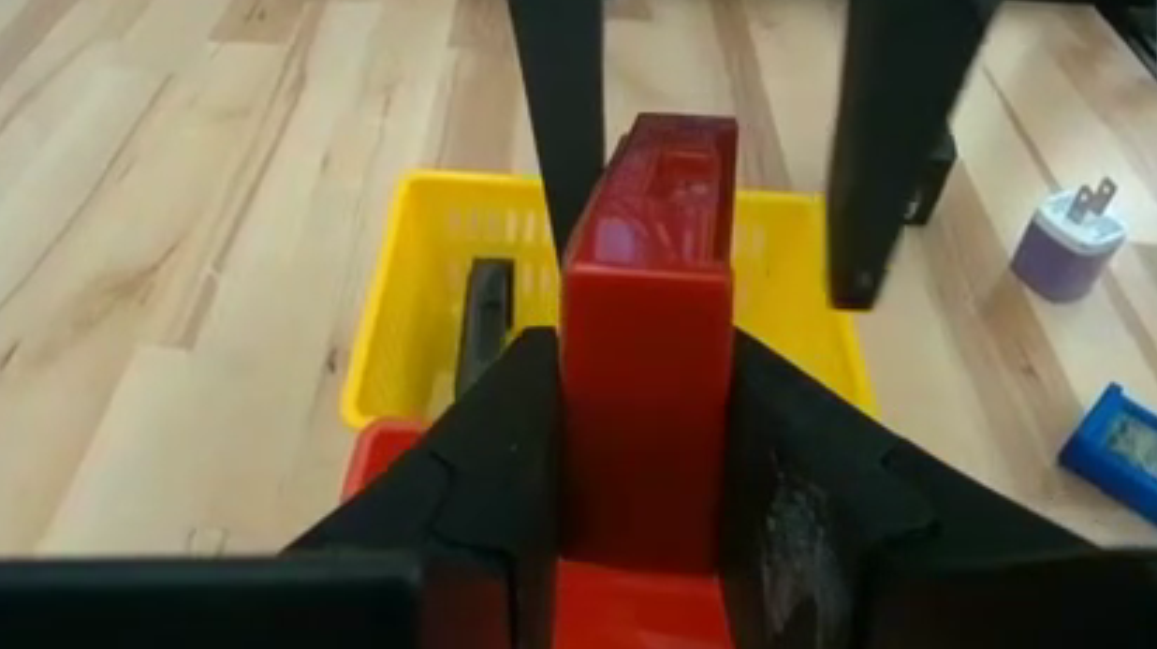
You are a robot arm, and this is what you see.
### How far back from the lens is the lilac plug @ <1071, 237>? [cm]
Approx. 36.3 cm

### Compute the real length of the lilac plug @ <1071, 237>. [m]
Approx. 0.054 m

